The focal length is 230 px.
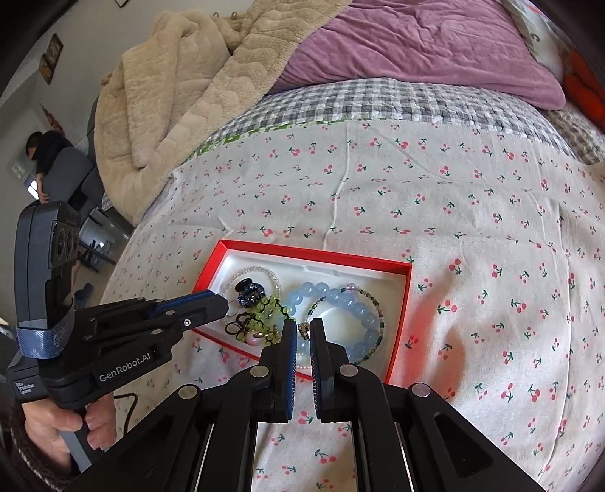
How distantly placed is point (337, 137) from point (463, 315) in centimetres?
27.2

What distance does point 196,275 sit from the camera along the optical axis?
0.276 m

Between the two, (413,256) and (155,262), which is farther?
(155,262)

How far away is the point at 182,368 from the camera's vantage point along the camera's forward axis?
0.711 feet

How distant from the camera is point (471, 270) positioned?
17.2 cm

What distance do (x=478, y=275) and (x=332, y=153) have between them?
0.242 meters

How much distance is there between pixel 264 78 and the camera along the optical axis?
0.411 m

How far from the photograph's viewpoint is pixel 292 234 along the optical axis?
265mm

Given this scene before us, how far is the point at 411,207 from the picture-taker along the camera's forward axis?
0.220 metres

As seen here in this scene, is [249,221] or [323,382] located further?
[249,221]

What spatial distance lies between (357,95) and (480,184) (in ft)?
0.833

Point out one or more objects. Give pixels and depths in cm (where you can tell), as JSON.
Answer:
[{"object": "pale blue bead bracelet", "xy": [333, 293]}, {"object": "small silver charm", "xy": [303, 332], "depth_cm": 17.0}, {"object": "green bead bracelet", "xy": [272, 305]}, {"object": "person", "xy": [42, 151]}, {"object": "beige blanket", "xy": [182, 95], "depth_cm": 50.9}, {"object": "black hair clip", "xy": [248, 293], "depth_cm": 18.8}]

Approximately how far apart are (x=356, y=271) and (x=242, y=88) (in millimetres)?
537

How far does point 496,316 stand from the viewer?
0.482 ft

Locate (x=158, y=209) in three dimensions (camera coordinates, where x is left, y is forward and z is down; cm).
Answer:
(33.6, 45.3, -13.2)

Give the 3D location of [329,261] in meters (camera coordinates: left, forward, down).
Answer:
(-0.020, 0.183, -0.004)

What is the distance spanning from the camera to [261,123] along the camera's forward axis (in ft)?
1.211
